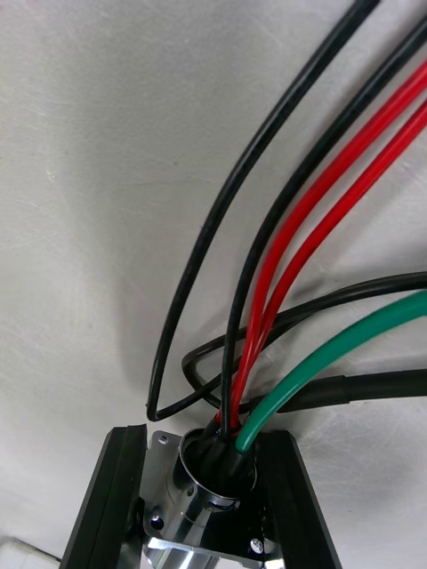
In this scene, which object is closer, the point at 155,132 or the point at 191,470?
the point at 155,132

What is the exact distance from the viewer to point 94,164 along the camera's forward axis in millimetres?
68

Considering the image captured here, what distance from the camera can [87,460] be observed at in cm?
14.7

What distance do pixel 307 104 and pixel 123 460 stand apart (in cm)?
8.4

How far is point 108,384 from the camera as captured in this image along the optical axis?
0.11 m

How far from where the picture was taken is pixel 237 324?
0.08 m

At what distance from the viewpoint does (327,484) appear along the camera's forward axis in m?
0.10

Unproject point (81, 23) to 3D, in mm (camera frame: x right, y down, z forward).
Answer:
(-21, -42, 55)

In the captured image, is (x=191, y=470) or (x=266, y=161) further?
(x=191, y=470)

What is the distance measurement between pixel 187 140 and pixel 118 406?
0.294ft

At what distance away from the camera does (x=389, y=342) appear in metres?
0.07

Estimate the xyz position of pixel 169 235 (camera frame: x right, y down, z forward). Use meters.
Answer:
(-0.008, -0.010, 0.072)

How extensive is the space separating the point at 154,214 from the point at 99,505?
0.06 meters

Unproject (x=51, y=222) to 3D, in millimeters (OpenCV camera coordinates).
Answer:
(-37, -14, 80)

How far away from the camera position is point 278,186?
60 mm

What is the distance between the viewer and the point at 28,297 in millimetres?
98

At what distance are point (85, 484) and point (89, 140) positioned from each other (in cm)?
16.0

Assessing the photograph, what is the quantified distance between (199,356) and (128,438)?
0.03 m

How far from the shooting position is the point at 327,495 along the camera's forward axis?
10.8cm

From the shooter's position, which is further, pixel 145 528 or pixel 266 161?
pixel 145 528

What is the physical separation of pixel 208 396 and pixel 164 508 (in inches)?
1.15
